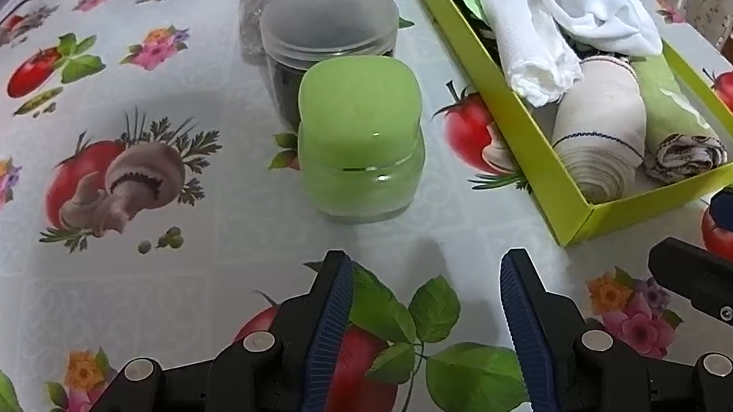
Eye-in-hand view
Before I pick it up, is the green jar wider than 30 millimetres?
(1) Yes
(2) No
(1) Yes
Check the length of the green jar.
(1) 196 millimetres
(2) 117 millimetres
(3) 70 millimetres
(3) 70 millimetres
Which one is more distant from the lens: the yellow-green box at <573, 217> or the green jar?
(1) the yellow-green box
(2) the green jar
(1) the yellow-green box
